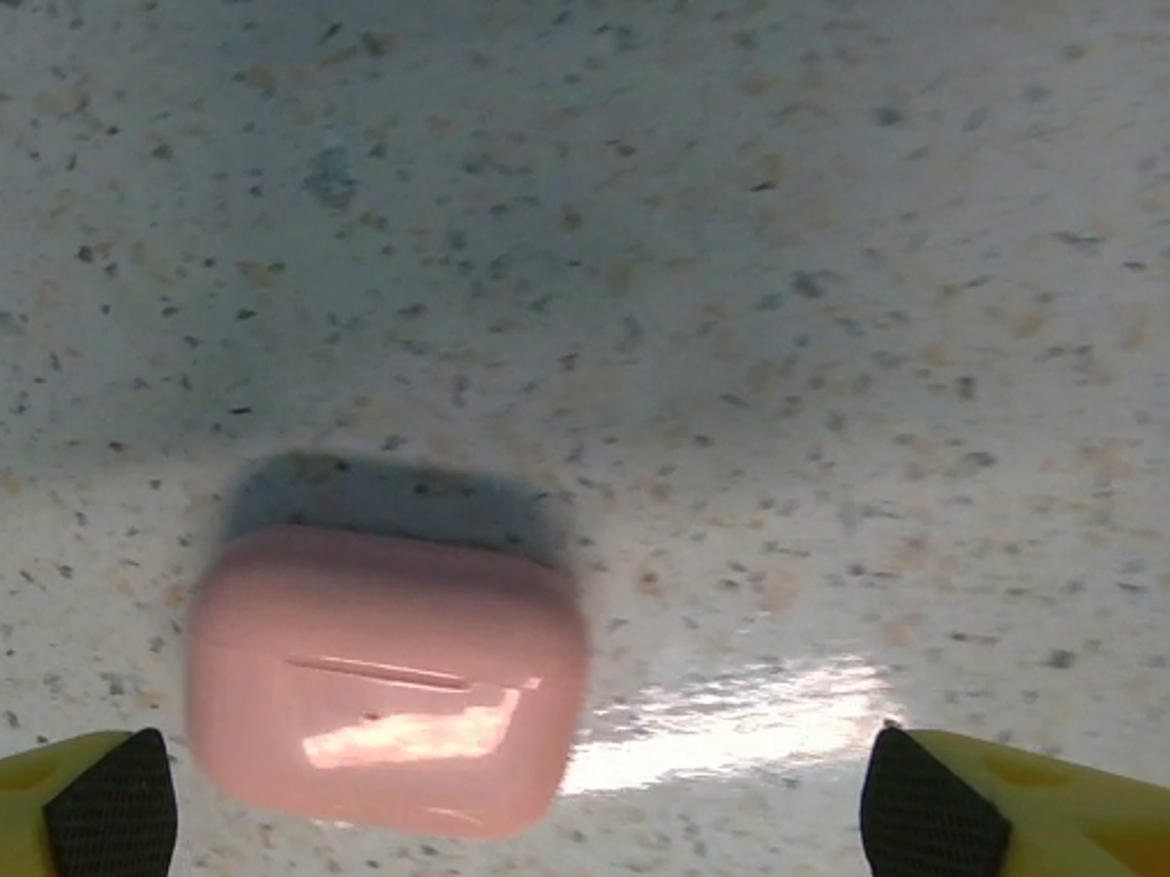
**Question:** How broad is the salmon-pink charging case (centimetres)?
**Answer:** 5.8 cm

